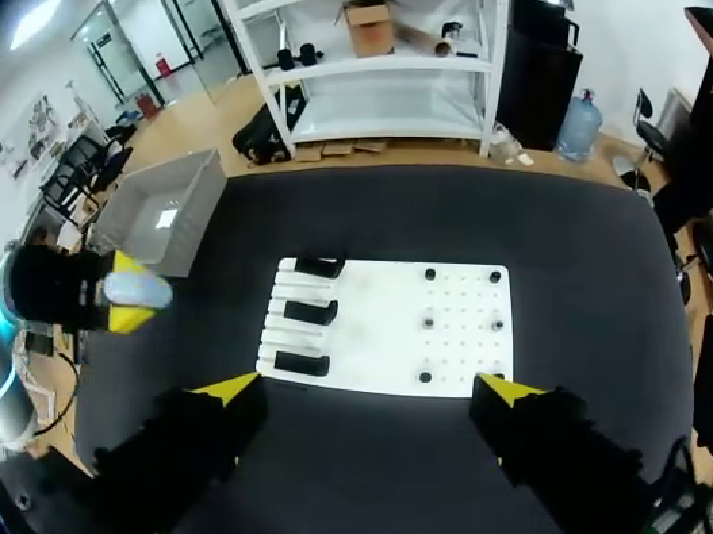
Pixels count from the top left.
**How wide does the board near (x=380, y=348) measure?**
around 15.8 centimeters

